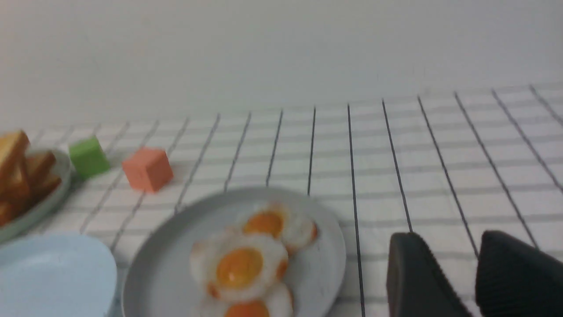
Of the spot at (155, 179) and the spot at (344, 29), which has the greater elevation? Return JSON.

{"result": "spot at (344, 29)"}

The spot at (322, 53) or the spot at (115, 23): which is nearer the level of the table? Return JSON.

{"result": "spot at (322, 53)"}

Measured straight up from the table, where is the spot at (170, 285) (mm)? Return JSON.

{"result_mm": 0}

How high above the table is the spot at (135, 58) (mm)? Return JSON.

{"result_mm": 101}

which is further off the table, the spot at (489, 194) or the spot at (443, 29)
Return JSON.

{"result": "spot at (443, 29)"}

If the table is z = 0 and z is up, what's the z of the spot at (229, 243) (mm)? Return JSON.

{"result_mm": 16}

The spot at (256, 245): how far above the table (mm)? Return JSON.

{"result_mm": 17}

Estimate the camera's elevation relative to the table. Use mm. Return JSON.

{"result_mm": 268}

